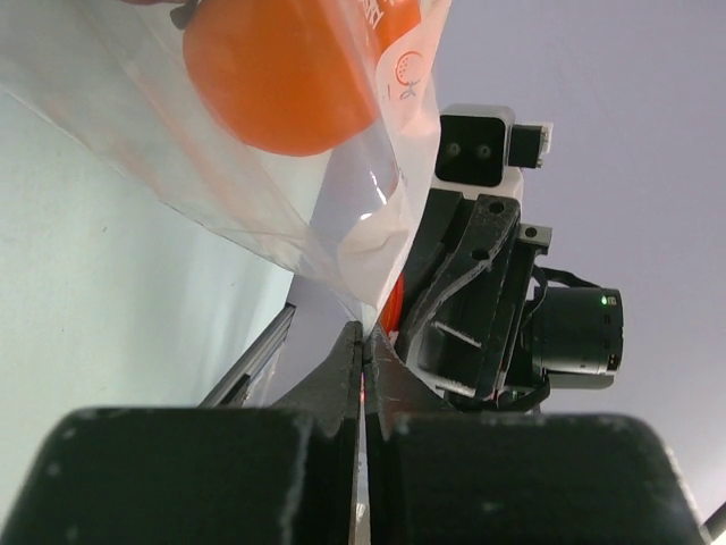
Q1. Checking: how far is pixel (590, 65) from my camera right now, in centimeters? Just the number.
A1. 65

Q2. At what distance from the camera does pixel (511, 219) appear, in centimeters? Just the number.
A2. 22

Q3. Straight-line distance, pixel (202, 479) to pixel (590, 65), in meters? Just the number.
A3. 0.78

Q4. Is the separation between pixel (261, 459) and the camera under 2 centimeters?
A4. no

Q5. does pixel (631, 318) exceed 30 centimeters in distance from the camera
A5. yes

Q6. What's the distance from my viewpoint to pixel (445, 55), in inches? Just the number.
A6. 27

